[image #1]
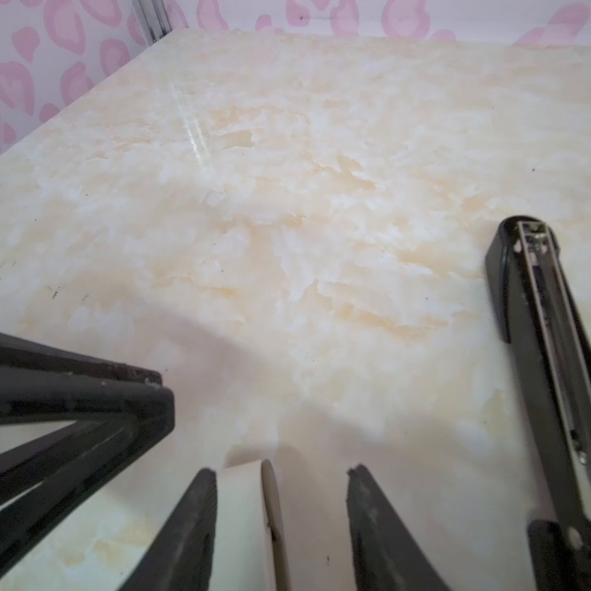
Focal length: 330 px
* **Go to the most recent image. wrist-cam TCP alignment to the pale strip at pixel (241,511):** 1cm left / 3cm down
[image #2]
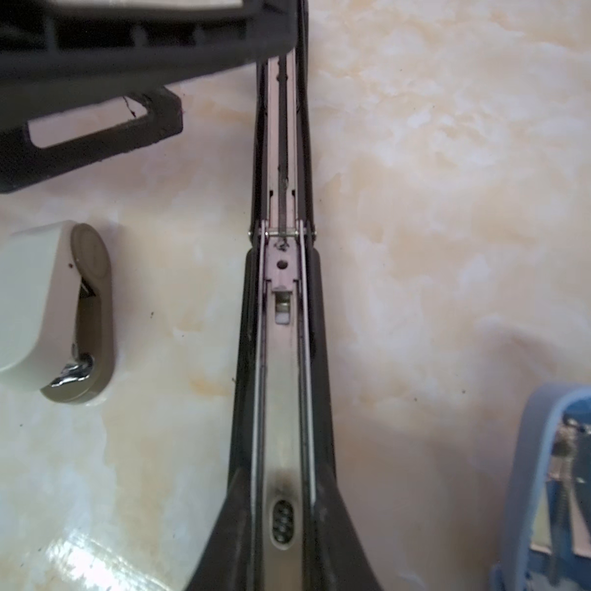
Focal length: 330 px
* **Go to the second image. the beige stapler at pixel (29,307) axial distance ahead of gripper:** 3cm
